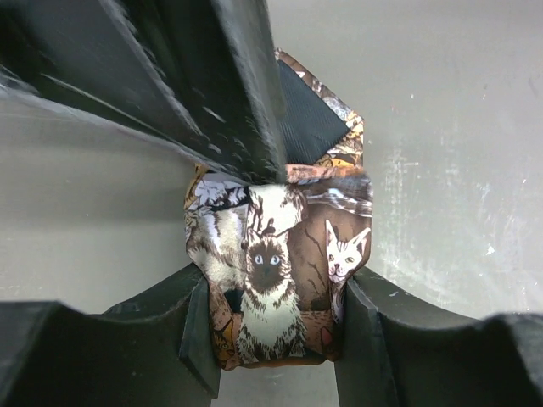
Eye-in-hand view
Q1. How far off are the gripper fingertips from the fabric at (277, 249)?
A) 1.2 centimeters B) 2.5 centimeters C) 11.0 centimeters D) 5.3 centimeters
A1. D) 5.3 centimeters

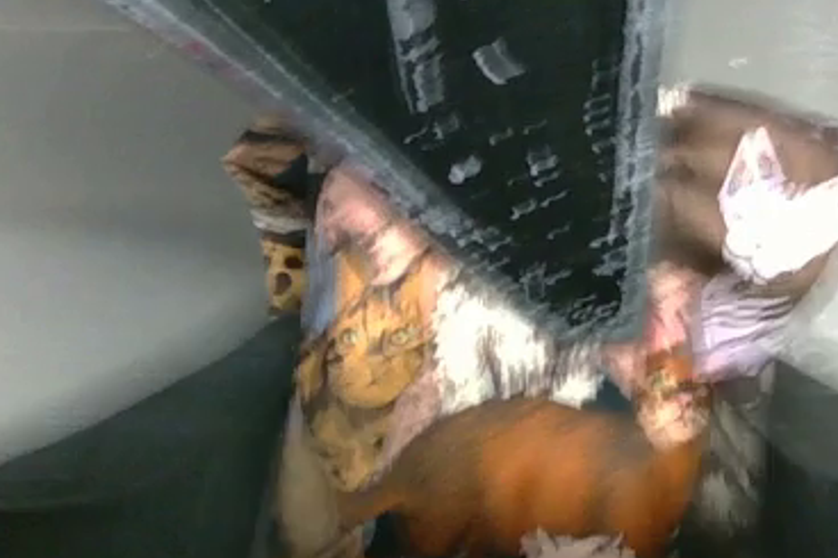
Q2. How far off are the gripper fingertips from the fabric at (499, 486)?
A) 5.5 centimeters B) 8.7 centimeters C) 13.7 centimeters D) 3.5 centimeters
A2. A) 5.5 centimeters

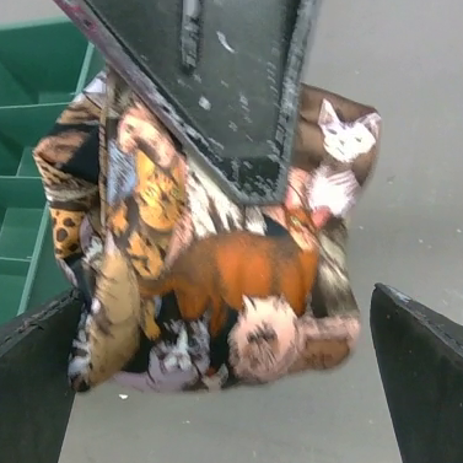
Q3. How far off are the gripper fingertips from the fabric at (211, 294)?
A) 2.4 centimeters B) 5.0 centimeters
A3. B) 5.0 centimeters

